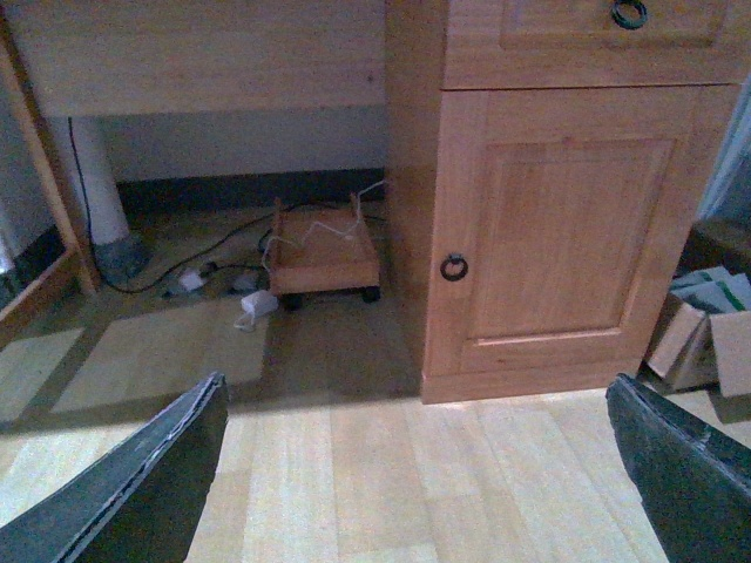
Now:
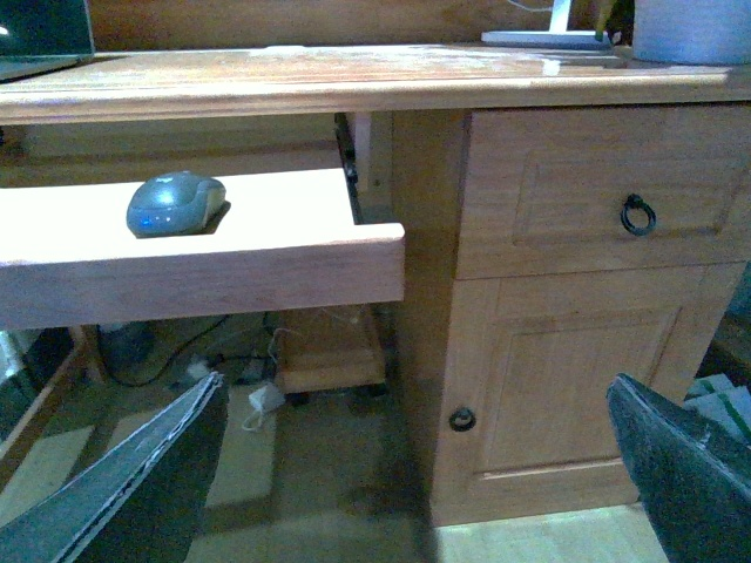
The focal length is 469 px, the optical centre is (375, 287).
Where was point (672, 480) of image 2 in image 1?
on the gripper
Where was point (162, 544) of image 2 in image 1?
on the gripper
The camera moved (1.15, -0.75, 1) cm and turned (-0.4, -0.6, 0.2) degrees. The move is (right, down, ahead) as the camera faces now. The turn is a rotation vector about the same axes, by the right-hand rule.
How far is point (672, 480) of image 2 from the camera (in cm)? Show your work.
In image 1: it moves with the camera, so can't triangulate
Depth ≈ 8.2 cm
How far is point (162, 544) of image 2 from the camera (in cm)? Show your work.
In image 1: it moves with the camera, so can't triangulate
Depth ≈ 7.7 cm
